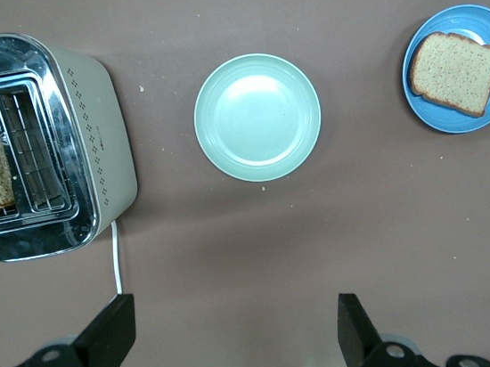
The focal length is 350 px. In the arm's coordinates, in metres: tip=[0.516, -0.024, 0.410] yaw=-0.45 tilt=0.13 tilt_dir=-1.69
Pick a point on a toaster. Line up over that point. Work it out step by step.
Toaster: pixel (47, 100)
Going straight down, the gripper lands at: (242, 156)
Error right in the image ≈ -0.207 m
Error up in the image ≈ 0.097 m
Image right, in the arm's axes = (cos(yaw), sin(yaw)) = (cos(-0.45), sin(-0.45)) = (0.900, -0.435)
Image up, in the arm's axes = (-sin(yaw), cos(yaw)) = (0.435, 0.900)
Move = error right · image right + error up · image up = -0.207 · (0.900, -0.435) + 0.097 · (0.435, 0.900) = (-0.144, 0.177) m
New position = tip + move = (0.516, -0.024) + (-0.144, 0.177) = (0.372, 0.153) m
Length of the move = √((-0.144)² + 0.177²) = 0.228 m
Lined up already (within 0.02 m)? 0.228 ≥ 0.02, so no
